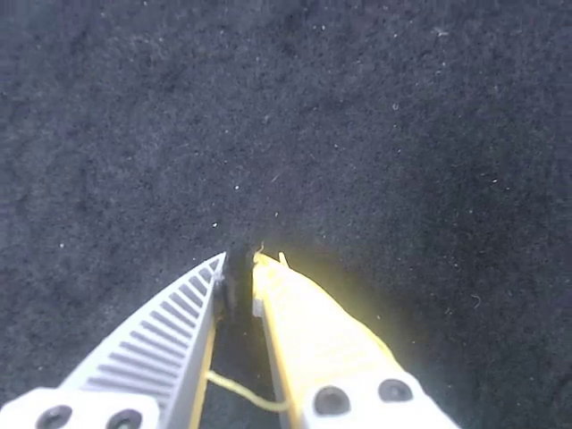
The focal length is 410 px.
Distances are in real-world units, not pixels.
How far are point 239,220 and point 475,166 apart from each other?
0.078 meters

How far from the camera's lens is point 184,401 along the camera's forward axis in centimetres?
8.0

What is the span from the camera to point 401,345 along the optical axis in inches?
5.28

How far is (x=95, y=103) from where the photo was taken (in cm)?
12.2

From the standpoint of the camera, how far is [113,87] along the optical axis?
0.122 metres

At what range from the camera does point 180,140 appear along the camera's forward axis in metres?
0.125

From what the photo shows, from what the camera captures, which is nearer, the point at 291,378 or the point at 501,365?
the point at 291,378

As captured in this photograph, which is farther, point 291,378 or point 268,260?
point 268,260

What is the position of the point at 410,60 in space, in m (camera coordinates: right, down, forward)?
(0.043, -0.047, 0.129)

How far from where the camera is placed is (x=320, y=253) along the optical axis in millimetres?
130

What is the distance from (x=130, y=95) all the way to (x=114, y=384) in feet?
0.270

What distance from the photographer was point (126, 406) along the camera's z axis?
0.223ft

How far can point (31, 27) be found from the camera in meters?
0.120

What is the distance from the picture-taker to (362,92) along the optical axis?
128 mm

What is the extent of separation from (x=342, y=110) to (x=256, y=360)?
84 mm

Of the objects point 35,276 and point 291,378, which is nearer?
point 291,378

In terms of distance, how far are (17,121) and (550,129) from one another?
0.549 ft

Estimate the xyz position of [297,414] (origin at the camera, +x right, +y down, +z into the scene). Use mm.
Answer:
(4, 36, 72)

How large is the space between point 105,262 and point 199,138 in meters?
0.048

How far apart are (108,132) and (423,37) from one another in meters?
0.102

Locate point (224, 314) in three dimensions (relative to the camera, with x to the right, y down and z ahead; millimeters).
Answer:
(-15, 32, 123)
